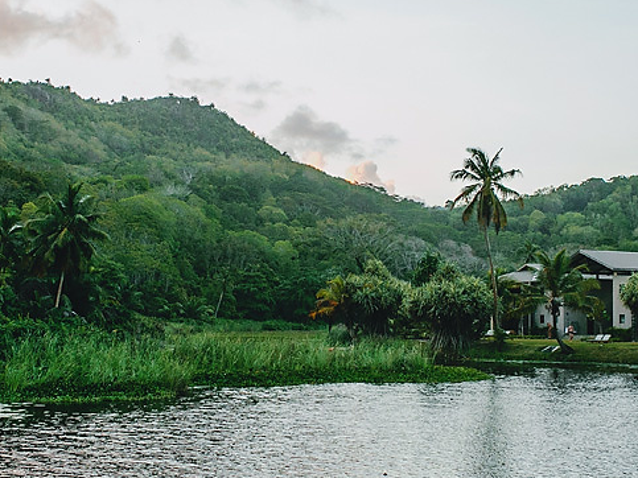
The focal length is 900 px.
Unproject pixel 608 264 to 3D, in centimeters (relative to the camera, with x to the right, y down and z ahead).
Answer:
(1932, 172, 5993)

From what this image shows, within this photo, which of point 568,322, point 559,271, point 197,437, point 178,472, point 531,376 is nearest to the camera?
point 178,472

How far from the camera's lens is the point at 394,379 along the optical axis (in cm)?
3669

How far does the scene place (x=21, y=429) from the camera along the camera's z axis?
20.5m

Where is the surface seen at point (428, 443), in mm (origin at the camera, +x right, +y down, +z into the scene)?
(2430, 4522, 19909)

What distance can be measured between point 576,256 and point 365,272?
14.8 m

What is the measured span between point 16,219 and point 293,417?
128 ft

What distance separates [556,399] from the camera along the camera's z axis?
29.8 m

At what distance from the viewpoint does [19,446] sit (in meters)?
18.1

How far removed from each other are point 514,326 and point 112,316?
2865cm

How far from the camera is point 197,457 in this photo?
56.8 feet

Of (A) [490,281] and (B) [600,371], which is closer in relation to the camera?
(B) [600,371]

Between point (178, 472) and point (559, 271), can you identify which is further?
point (559, 271)

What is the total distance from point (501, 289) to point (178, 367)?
32.1 metres

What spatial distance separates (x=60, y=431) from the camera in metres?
20.5

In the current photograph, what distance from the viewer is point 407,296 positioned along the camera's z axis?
50.5m

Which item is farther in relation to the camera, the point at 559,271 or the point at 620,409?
the point at 559,271

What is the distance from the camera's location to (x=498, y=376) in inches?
1561

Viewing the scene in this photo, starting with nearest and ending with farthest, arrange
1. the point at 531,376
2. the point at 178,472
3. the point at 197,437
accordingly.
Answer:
the point at 178,472, the point at 197,437, the point at 531,376

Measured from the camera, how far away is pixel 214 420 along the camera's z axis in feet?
75.2

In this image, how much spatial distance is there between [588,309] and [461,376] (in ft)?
57.4

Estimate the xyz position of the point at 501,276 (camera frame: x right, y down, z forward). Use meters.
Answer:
(13.57, 2.80, 66.76)

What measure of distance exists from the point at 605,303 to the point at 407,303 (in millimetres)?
16773
